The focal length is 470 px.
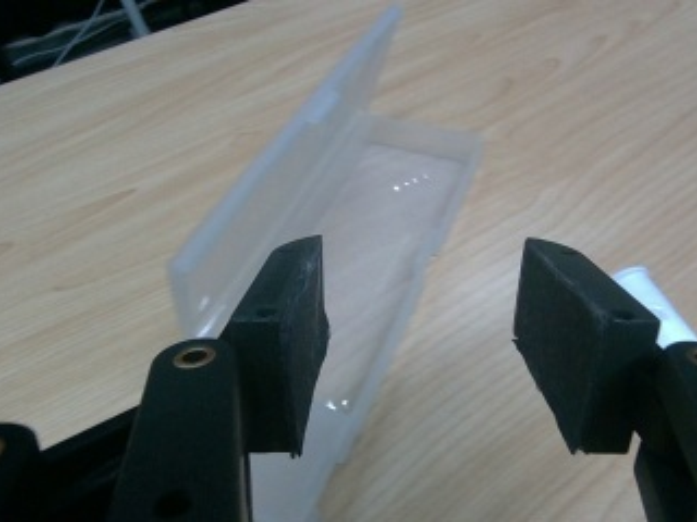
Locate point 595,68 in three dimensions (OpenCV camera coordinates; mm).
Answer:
(172, -134, 315)

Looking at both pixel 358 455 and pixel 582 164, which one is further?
pixel 582 164

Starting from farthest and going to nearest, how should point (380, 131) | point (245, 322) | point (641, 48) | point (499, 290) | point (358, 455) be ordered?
1. point (641, 48)
2. point (380, 131)
3. point (499, 290)
4. point (358, 455)
5. point (245, 322)

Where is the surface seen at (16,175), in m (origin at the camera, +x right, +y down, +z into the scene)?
(-0.213, -0.056, 0.318)

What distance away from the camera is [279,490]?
0.588ft

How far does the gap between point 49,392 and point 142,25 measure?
5.531 feet

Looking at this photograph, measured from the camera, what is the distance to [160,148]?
0.317 meters

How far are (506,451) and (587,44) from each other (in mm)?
304

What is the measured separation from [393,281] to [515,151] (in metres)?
0.116

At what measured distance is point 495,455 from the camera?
0.173 m

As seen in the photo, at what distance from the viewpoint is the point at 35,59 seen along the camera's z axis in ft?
5.353

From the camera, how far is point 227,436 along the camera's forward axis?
0.057 m

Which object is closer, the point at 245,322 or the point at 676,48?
the point at 245,322

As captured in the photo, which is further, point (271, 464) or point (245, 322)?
point (271, 464)

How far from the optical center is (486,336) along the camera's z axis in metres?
0.203

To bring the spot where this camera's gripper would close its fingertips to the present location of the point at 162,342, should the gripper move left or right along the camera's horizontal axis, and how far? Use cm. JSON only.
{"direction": "left", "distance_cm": 10.3}

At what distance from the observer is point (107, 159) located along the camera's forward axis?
316 millimetres

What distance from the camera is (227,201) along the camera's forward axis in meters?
0.152

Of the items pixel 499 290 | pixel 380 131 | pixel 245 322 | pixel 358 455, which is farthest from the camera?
pixel 380 131

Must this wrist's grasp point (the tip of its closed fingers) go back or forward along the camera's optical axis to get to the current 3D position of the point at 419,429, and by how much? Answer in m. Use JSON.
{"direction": "forward", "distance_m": 0.071}

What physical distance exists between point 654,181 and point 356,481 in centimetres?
21.8

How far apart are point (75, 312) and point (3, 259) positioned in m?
0.067

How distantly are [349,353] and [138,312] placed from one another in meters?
0.109

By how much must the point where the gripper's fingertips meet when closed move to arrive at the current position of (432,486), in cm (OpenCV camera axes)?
(1.4, 7.5, 5.8)

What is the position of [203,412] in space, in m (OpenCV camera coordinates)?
(-0.018, 0.019, 0.061)

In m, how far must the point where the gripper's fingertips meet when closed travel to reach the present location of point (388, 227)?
0.138

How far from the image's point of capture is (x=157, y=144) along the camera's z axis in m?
0.320
